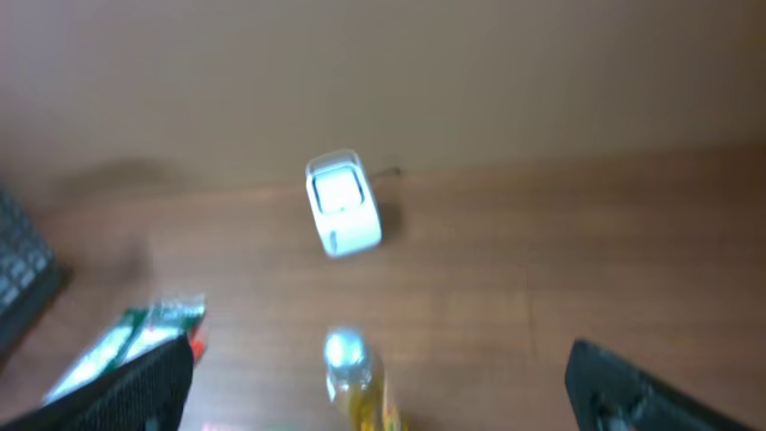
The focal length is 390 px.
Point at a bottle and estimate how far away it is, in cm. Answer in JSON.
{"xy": [357, 388], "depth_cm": 28.1}
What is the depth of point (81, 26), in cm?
63.6
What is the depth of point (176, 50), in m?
0.642
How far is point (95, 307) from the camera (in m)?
0.604
